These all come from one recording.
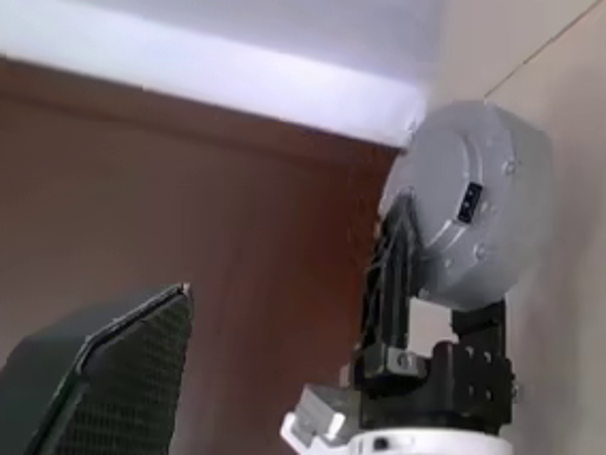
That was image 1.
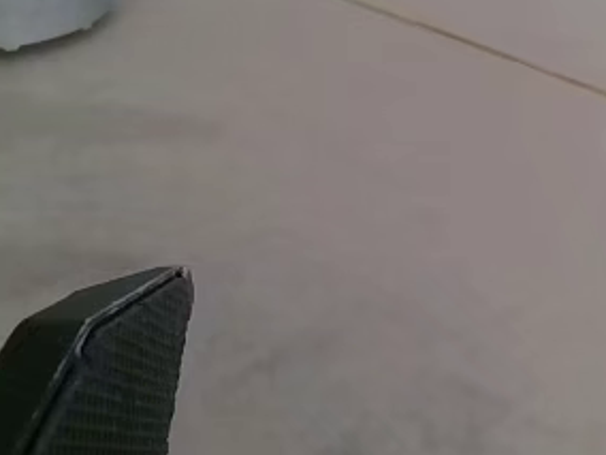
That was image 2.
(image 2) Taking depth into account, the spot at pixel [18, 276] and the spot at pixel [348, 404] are 10 centimetres apart.
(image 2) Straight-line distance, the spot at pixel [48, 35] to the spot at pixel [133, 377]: 30 centimetres.
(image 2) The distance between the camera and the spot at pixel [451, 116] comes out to 29 centimetres.
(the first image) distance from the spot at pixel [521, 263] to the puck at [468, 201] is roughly 3 centimetres
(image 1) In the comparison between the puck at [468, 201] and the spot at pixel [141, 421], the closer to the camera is the spot at pixel [141, 421].
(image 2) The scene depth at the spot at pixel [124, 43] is 36 centimetres.
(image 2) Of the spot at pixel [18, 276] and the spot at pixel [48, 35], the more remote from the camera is the spot at pixel [48, 35].
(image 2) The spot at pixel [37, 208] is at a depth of 26 centimetres.
